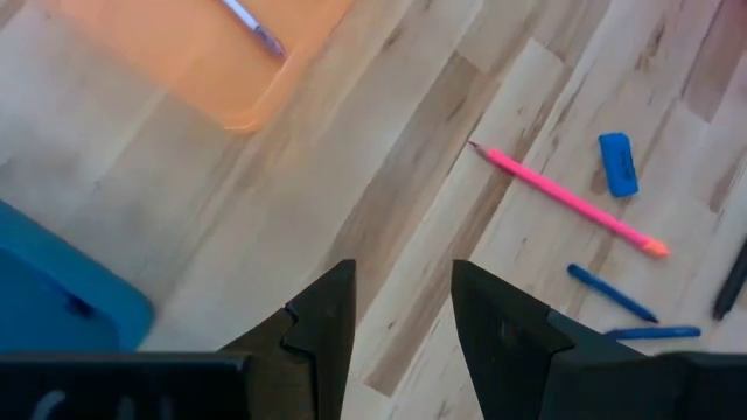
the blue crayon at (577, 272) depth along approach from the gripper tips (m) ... 0.157
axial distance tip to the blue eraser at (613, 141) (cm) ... 20.3
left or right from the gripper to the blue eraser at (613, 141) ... right
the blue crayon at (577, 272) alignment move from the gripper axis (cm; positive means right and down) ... +14.2, +8.4
